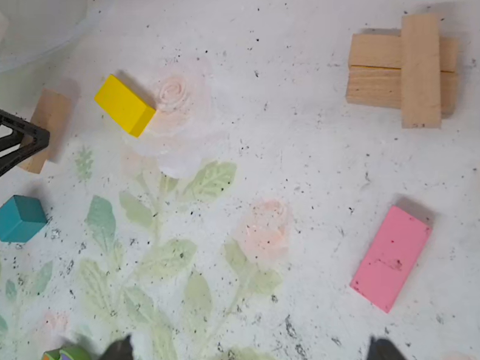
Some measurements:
Q: How far does the pink wooden block lie from the point of view of this shot?
1) 23 in
2) 11 in
A: 2
Q: What size is the pink wooden block along its longest edge?
1) 1 in
2) 2 in
A: 2
